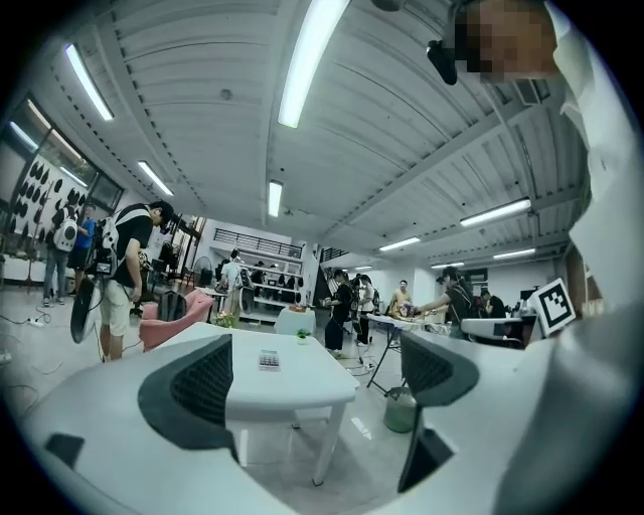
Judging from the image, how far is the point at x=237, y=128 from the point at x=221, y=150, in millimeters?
The vector from the point at x=237, y=128 to the point at x=221, y=150 has a length of 584 mm.

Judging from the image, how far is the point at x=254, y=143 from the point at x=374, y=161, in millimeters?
The vector from the point at x=254, y=143 to the point at x=374, y=161 has a length of 1698 mm.

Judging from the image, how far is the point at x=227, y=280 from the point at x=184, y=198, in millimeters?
The vector from the point at x=227, y=280 to the point at x=184, y=198 has a length of 3129 mm.

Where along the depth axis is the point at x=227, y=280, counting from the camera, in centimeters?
The distance between the lens and the point at x=227, y=280 is 237.5 cm.

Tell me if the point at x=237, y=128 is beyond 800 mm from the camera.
yes

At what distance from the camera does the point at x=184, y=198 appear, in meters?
The range from the camera to the point at x=184, y=198 is 3.234 m.

